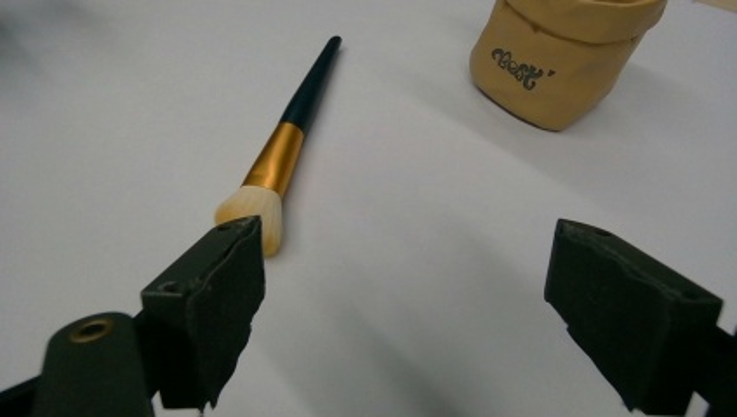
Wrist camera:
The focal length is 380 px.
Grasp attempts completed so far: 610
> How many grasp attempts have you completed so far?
610 grasp attempts
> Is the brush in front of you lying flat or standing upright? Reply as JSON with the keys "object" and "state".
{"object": "brush", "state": "lying flat"}
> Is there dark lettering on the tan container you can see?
Yes, there is dark lettering on the side of the tan container.
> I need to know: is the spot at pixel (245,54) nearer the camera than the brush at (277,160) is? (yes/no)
no
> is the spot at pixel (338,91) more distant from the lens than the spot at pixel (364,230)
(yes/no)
yes
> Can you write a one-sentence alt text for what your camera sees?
A brush with pale bristles and a tan container sit on a white surface, with dark gripper fingers in the foreground.
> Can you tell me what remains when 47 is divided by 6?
A remainder of 5
